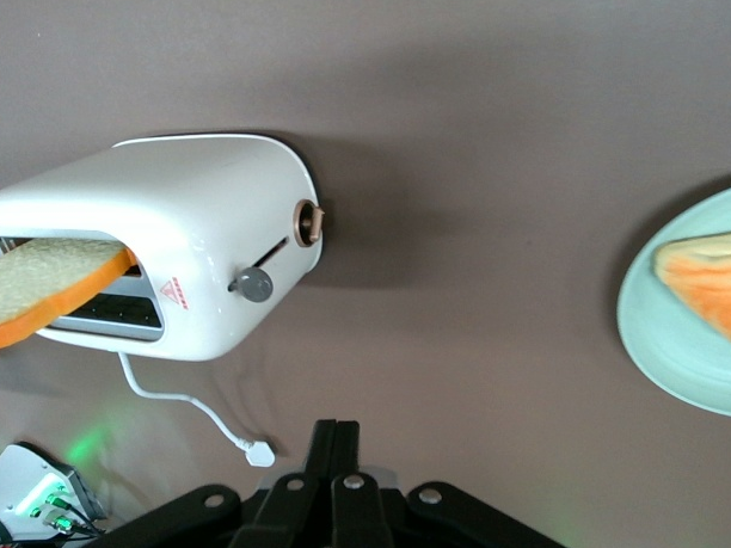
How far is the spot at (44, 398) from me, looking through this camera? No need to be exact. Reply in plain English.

The distance between the lens and the spot at (44, 398) is 0.77 m.

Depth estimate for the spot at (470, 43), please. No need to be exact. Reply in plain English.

The distance between the lens and the spot at (470, 43) is 0.31 m.

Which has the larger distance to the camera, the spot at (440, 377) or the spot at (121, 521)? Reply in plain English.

Of the pair the spot at (440, 377) and the spot at (121, 521), the one farther out is the spot at (121, 521).

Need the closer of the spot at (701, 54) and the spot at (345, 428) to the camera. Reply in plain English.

Of the two, the spot at (701, 54) and the spot at (345, 428), the one nearest the camera is the spot at (345, 428).

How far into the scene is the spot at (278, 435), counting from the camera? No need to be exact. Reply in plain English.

The spot at (278, 435) is at a depth of 0.60 m.

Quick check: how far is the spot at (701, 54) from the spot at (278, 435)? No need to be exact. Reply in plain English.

The spot at (701, 54) and the spot at (278, 435) sit about 0.57 m from each other.

